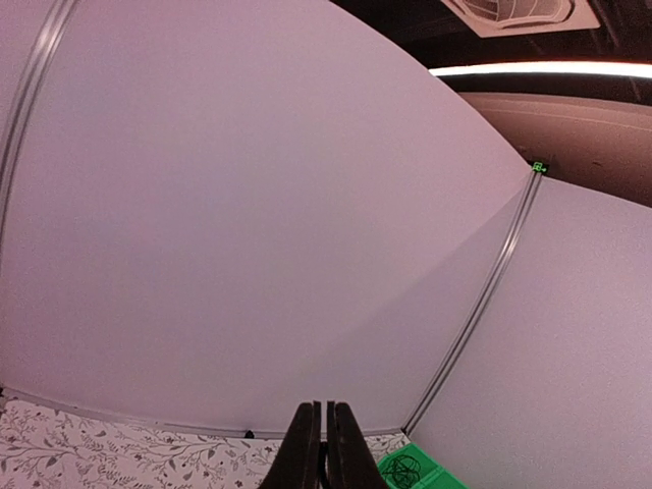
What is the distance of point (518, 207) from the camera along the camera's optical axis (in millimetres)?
928

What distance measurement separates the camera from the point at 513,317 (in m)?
0.883

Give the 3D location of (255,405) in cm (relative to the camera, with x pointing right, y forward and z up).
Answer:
(-16.2, 75.7, -39.8)

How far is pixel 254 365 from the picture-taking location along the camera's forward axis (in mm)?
716

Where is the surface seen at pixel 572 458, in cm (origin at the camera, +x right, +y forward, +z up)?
(61.7, 58.5, -54.2)

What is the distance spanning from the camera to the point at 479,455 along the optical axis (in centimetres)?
80.6

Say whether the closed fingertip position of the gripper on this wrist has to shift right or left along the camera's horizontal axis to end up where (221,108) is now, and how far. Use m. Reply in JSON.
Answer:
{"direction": "left", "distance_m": 0.166}

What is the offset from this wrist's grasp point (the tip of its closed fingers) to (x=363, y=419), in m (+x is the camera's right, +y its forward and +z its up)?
(0.121, 0.850, -0.486)

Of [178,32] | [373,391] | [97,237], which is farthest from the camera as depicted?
[373,391]

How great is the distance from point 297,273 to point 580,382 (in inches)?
29.52

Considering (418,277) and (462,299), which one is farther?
(462,299)

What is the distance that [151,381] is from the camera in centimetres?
62.7

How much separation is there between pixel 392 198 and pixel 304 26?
38.8 cm

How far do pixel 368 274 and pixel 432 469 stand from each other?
567 mm

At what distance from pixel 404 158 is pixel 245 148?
1.094 ft

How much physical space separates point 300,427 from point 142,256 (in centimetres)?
56.6

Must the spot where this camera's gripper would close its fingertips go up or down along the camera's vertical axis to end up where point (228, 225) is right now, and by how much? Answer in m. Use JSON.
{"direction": "up", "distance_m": 0.077}

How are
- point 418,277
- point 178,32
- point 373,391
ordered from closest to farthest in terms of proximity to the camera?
point 178,32 → point 418,277 → point 373,391

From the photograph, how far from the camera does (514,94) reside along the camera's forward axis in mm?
2186

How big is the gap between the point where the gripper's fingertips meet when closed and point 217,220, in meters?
0.534

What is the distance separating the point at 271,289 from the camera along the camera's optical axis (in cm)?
67.6

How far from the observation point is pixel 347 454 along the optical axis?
0.211 ft

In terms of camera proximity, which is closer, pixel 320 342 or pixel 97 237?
pixel 97 237

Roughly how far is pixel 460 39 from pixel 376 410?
108.83 inches

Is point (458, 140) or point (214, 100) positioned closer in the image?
point (214, 100)

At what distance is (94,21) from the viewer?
386 millimetres

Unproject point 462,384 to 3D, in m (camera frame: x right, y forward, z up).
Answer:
(0.430, 0.952, -0.447)
